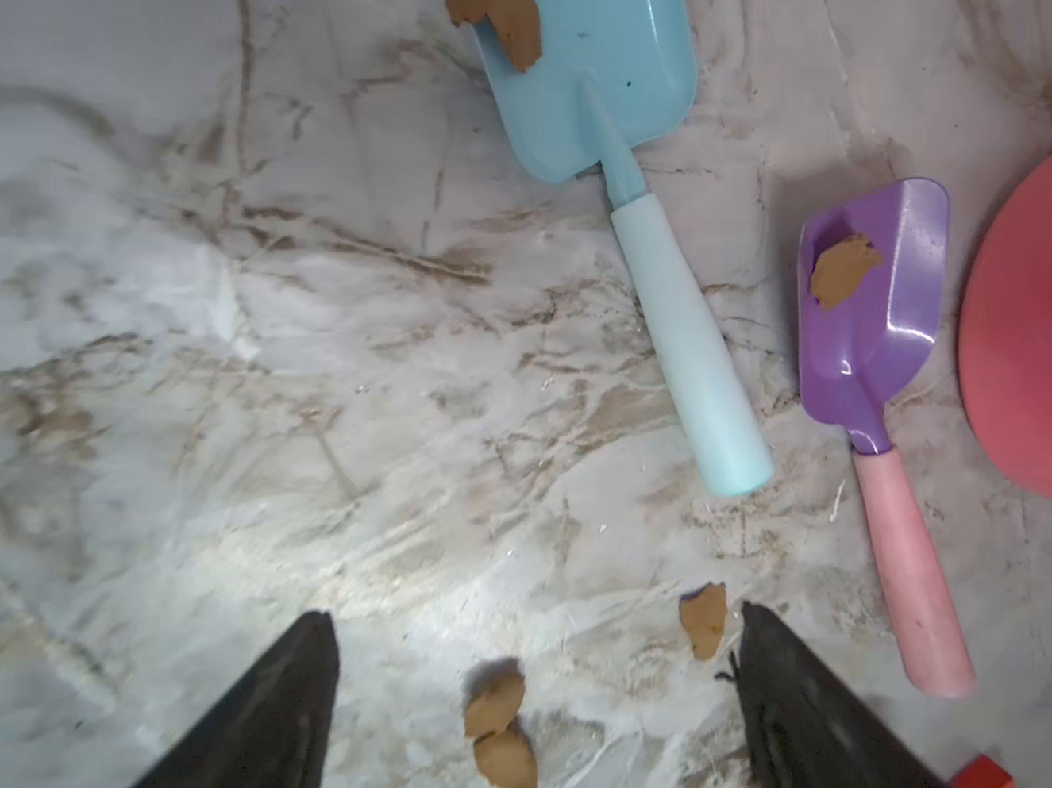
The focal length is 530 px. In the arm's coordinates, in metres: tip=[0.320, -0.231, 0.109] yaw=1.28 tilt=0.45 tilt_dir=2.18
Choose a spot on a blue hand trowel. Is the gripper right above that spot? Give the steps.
Blue hand trowel: pixel (584, 11)
Spot straight below the gripper: (458, 452)
Error right in the picture: about 0.043 m
Error up in the picture: about 0.138 m
Picture right, in the arm's axes = (cos(yaw), sin(yaw)) = (cos(1.28), sin(1.28)) = (0.287, 0.958)
Picture up, in the arm's axes = (-sin(yaw), cos(yaw)) = (-0.958, 0.287)
Move = error right * picture right + error up * picture up = 0.043 * (0.287, 0.958) + 0.138 * (-0.958, 0.287) = (-0.120, 0.081) m
New position = tip + move = (0.320, -0.231) + (-0.120, 0.081) = (0.200, -0.150) m
Distance to move = sqrt((-0.120)^2 + 0.081^2) = 0.145 m
Lined up (within 0.02 m)? 0.145 >= 0.02, so no
